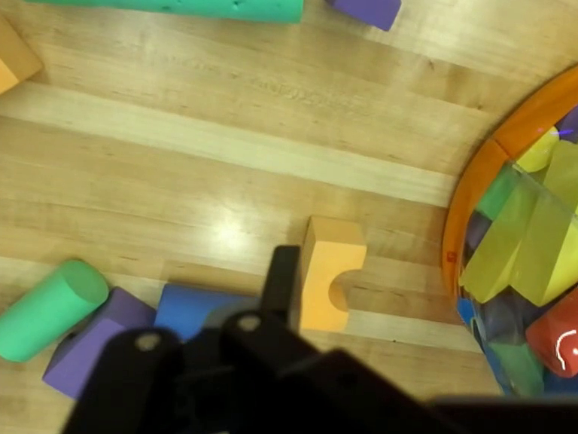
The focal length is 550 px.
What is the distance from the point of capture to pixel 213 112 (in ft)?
1.23

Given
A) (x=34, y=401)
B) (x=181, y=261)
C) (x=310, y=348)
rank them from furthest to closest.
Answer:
(x=34, y=401), (x=181, y=261), (x=310, y=348)

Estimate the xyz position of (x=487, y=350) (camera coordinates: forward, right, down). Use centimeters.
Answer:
(37.5, 13.9, 9.4)

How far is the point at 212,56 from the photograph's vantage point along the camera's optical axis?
36.0 cm

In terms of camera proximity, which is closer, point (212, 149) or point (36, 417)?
point (212, 149)

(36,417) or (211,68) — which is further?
(36,417)

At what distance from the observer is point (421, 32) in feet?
1.17

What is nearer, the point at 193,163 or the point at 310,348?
the point at 310,348

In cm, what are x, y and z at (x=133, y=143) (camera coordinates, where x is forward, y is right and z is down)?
(38.1, -10.2, -4.9)

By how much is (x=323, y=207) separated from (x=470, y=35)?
15.8cm

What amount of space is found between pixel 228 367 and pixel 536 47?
34.4 centimetres

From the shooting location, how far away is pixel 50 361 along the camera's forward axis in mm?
434

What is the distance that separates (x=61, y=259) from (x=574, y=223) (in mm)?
347

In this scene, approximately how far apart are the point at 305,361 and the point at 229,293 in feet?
1.12

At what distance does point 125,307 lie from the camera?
0.42 meters

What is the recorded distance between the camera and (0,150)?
0.38 m

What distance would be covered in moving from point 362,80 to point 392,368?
0.26 meters

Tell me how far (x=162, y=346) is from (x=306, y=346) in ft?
0.09

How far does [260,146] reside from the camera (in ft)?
1.27

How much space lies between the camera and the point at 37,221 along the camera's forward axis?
1.320 ft

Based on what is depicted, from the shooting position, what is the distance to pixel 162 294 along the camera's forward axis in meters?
0.41

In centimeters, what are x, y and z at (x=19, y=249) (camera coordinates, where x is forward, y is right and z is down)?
(41.1, -18.6, 2.3)

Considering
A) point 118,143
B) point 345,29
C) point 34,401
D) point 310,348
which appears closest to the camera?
point 310,348
